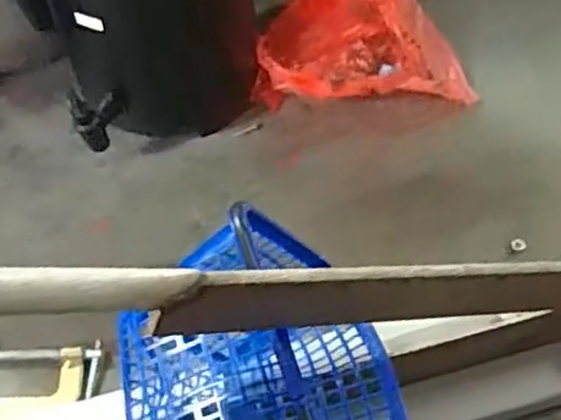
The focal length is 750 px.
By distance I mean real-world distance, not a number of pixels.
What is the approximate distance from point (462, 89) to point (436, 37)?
7.8cm

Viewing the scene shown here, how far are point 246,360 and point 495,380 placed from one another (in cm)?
23.5

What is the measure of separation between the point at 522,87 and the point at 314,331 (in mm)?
489

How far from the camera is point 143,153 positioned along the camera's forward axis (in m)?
0.90

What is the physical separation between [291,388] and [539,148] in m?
0.46

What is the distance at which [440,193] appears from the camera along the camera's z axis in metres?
0.86

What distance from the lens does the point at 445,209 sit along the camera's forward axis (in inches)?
33.53

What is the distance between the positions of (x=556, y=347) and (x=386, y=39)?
45.5 centimetres

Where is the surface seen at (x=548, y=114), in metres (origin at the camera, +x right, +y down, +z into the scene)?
(0.327, -0.117, 0.908)

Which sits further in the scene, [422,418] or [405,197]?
[405,197]

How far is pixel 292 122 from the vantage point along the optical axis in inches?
36.38

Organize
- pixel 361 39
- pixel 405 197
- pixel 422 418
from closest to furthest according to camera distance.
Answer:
pixel 422 418 < pixel 405 197 < pixel 361 39

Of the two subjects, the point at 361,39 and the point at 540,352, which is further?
the point at 361,39

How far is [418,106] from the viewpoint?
3.039 ft

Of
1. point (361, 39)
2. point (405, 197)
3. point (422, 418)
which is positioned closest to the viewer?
point (422, 418)

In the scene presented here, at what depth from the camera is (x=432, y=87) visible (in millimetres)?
930

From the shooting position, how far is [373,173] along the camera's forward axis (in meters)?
0.88

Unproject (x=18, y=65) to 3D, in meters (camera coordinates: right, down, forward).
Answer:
(-0.337, -0.187, 0.994)

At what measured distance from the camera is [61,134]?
35.87 inches

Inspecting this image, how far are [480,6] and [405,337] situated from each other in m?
0.57

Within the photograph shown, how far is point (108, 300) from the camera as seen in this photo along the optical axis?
40.9 centimetres

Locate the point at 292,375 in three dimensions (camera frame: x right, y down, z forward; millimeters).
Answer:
(10, 131, 595)

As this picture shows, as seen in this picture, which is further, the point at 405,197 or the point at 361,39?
the point at 361,39
